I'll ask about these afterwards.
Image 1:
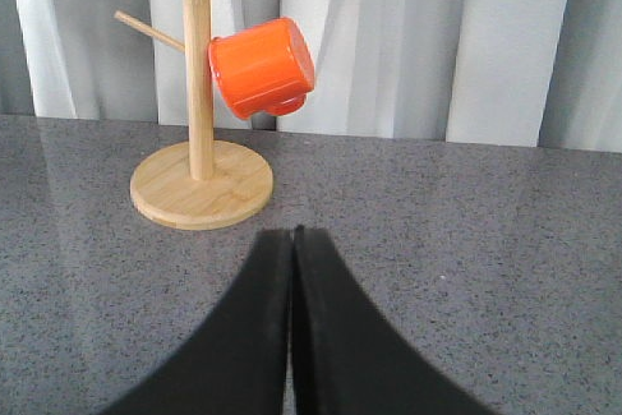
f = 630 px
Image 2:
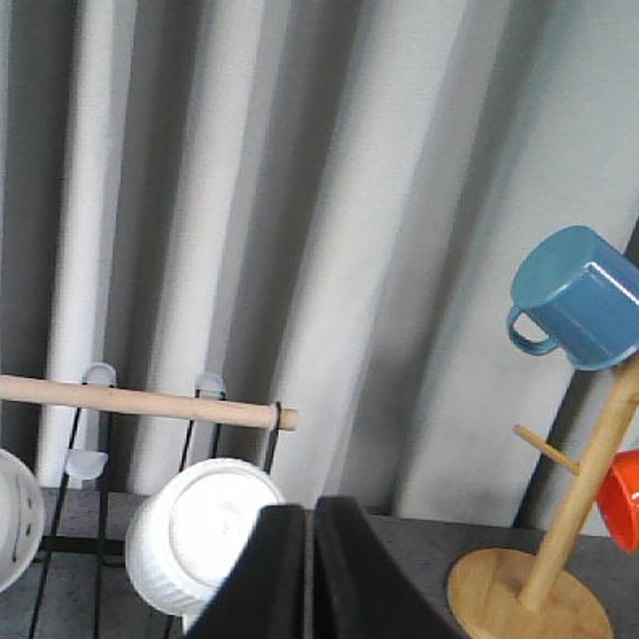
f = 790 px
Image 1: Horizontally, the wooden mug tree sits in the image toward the left.
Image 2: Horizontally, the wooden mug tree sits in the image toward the right.
